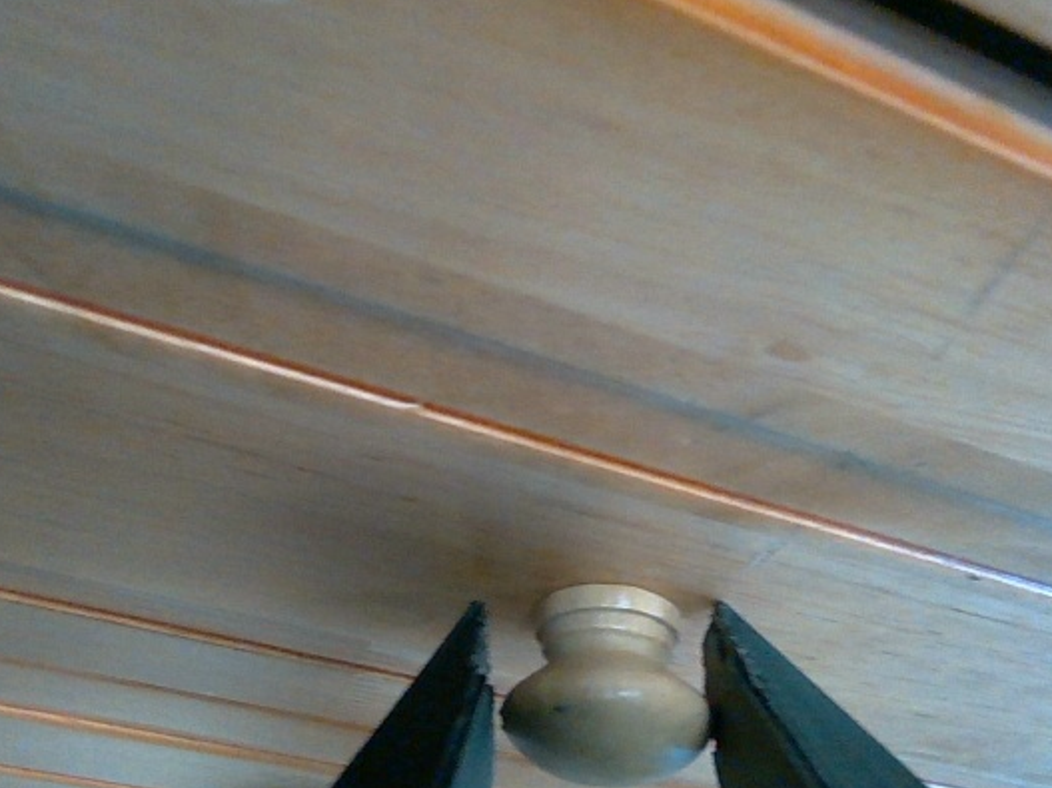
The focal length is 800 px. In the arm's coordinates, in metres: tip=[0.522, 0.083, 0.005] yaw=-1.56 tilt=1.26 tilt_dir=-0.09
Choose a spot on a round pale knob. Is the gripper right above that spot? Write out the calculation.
Round pale knob: pixel (609, 709)
Where the gripper would land: (578, 621)
Offset right in the picture ≈ -0.001 m
Offset up in the picture ≈ -0.015 m
Picture right, in the arm's axes = (cos(yaw), sin(yaw)) = (cos(-1.56), sin(-1.56)) = (0.011, -1.000)
Picture up, in the arm's axes = (-sin(yaw), cos(yaw)) = (1.000, 0.011)
Move = offset right * picture right + offset up * picture up = -0.001 * (0.011, -1.000) + (-0.015) * (1.000, 0.011) = (-0.015, 0.001) m
Target = tip + move = (0.522, 0.083) + (-0.015, 0.001) = (0.507, 0.084) m
Distance to move = sqrt((-0.015)^2 + 0.001^2) = 0.015 m
Lined up (within 0.02 m)? 0.015 < 0.02, so yes
